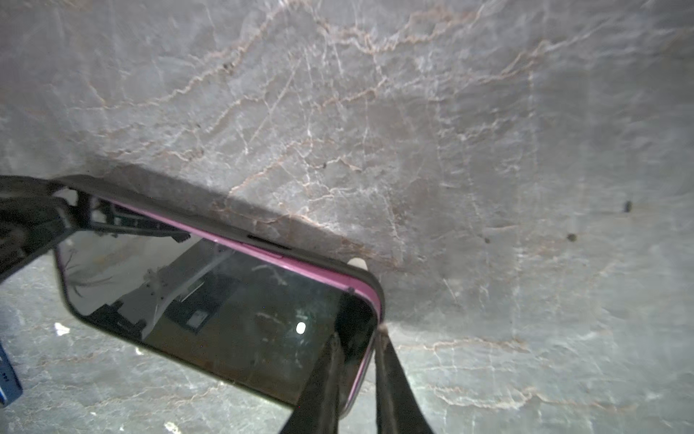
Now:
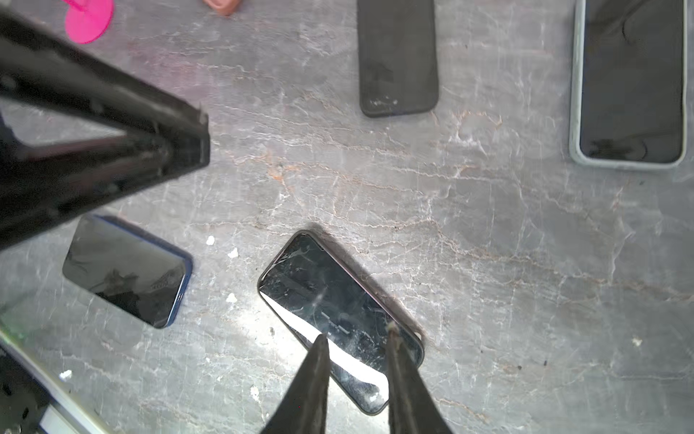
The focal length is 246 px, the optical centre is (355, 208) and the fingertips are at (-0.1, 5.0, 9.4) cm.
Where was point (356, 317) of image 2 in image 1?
[231, 297]
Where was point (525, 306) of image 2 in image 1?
[566, 101]
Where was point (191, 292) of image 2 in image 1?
[8, 343]
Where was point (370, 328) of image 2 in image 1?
[261, 301]
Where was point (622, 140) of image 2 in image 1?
out of view
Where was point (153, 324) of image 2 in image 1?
out of view
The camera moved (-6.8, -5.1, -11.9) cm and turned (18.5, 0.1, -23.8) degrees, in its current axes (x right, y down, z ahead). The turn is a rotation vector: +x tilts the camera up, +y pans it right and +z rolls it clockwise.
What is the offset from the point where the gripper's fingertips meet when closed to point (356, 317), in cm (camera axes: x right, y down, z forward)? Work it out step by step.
Same point in image 1: (231, 297)
Lens distortion: small
With the camera's turn undone = (231, 297) rotated by (-18.5, -0.1, 23.8) degrees = (165, 327)
Disparity in x = 165 - 356 = -191 px
Pixels from centre = 165 - 355 = -190 px
Depth = (focal length * move right - pixels from centre * move ahead) / disparity = (246 * (-6.8) - (-190) * (-11.9)) / (-191) = (-1672.8 - 2261) / (-191) = -3933.8 / (-191) = 20.6 cm
Right of the camera ~ 0.1 cm
Down from the camera ~ 8.6 cm
From the fingertips = (right, down, depth) - fingertips = (0.1, 8.6, 20.6) - (-0.1, 5.0, 9.4) = (0.2, 3.6, 11.2) cm
Between the fingers? no
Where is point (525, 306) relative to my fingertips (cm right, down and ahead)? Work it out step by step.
Same point in image 1: (566, 101)
Lens distortion: small
With the camera's turn undone = (566, 101) rotated by (-18.5, -0.1, 23.8) degrees = (568, 273)
Disparity in x = 568 - 525 = 43 px
Pixels from centre = 568 - 355 = 213 px
Depth = (focal length * move right - pixels from centre * move ahead) / disparity = (246 * (-6.8) - 213 * (-11.9)) / 43 = (-1672.8 - (-2534.7)) / 43 = 861.9 / 43 = 20.0 cm
Right of the camera ~ 13.8 cm
Down from the camera ~ 7.5 cm
From the fingertips = (right, down, depth) - fingertips = (13.8, 7.5, 20.0) - (-0.1, 5.0, 9.4) = (13.9, 2.5, 10.6) cm
Between the fingers? no
